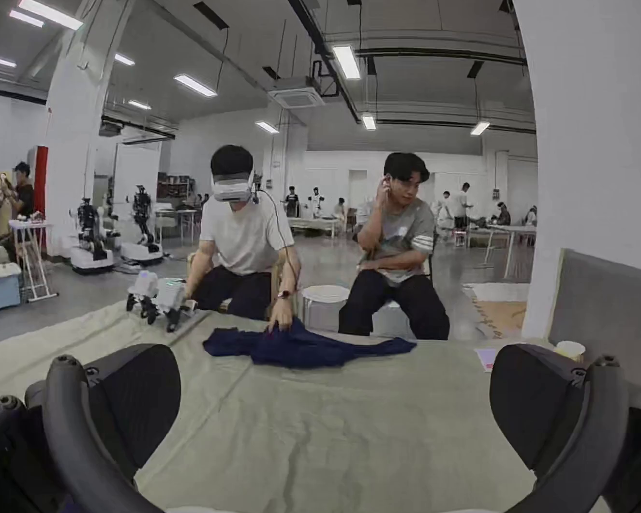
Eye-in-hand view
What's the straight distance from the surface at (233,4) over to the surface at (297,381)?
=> Around 674.7 centimeters, point to point.
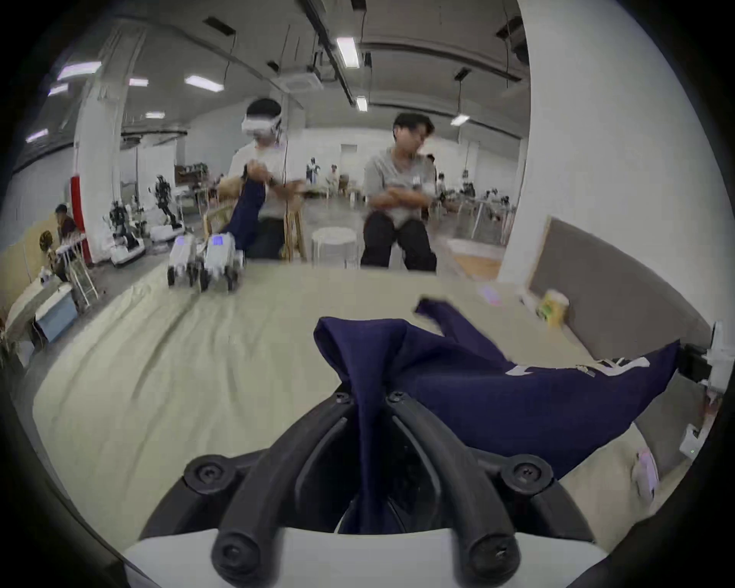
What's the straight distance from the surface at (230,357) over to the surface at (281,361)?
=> Around 12.5 centimeters, point to point.
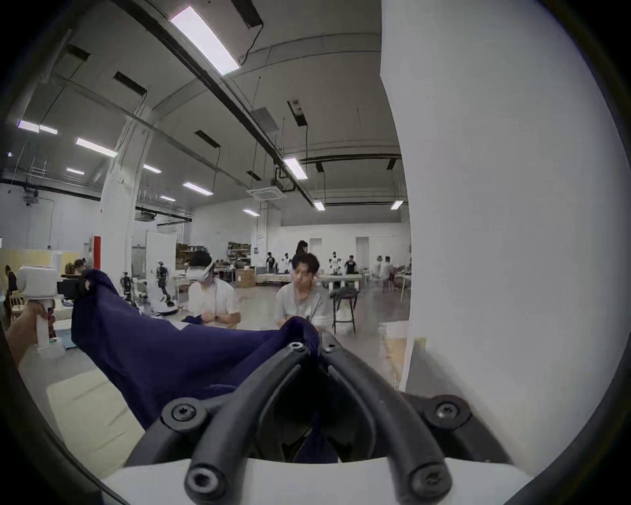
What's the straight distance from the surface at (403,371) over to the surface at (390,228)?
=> Around 793.1 centimeters, point to point.
